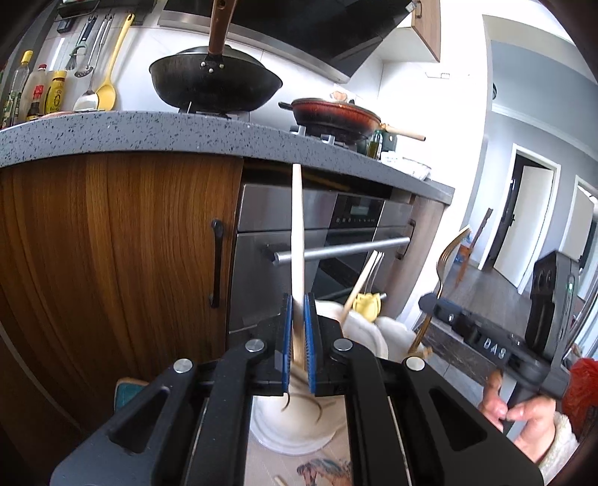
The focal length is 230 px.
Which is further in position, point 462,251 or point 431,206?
point 462,251

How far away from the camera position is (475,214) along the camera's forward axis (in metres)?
2.64

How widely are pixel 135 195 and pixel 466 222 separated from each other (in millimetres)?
1315

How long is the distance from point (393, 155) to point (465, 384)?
1247 millimetres

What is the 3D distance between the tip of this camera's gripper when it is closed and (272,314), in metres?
0.37

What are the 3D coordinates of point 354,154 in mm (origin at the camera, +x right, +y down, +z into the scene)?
(104, -163, 382)

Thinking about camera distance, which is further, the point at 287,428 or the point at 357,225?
the point at 357,225

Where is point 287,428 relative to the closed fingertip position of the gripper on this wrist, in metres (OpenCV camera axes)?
(-0.006, 0.102, 0.001)

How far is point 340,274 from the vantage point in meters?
0.58

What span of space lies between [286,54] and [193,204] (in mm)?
841

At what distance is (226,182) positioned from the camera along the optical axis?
0.30 m

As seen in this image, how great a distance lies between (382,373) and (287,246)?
353 mm

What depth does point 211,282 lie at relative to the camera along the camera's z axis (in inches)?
13.72

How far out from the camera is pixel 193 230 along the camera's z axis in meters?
0.29

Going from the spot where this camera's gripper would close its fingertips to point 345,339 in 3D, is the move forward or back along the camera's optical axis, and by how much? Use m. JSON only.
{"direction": "back", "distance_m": 0.049}

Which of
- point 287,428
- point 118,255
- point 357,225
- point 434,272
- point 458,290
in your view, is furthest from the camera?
point 458,290

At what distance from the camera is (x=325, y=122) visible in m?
0.65

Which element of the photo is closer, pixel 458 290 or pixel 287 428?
pixel 287 428

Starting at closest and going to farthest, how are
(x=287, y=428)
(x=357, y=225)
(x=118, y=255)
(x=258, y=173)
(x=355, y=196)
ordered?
(x=287, y=428) < (x=118, y=255) < (x=258, y=173) < (x=355, y=196) < (x=357, y=225)

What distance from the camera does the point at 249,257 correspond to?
0.37 metres

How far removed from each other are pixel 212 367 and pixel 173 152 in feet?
0.83

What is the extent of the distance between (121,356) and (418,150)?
138.6 cm

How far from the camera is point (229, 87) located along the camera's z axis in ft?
1.29

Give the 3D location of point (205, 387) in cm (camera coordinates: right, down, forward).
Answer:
(-3.1, 4.8, 6.3)

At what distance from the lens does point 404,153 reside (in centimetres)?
108.3

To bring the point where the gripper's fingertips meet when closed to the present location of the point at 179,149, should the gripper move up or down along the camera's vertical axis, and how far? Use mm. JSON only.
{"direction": "up", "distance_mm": 140}

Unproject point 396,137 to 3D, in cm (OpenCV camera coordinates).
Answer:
(55.4, -59.0, 108.0)
